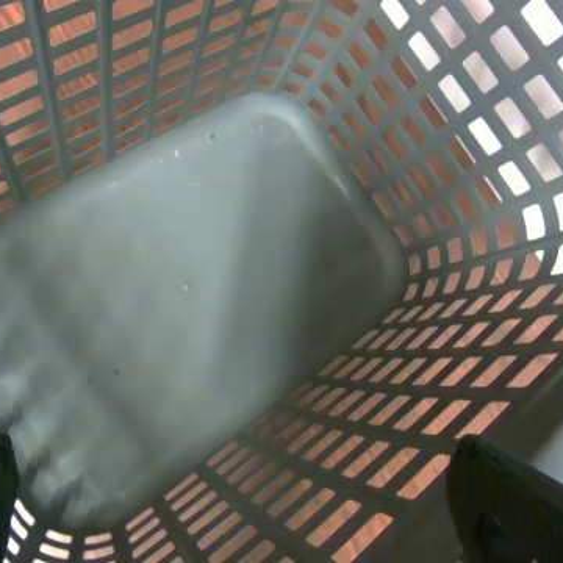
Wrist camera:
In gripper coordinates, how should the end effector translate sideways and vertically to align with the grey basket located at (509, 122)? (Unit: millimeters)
159 mm to the right, 29 mm up
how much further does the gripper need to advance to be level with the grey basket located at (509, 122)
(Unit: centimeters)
22 cm
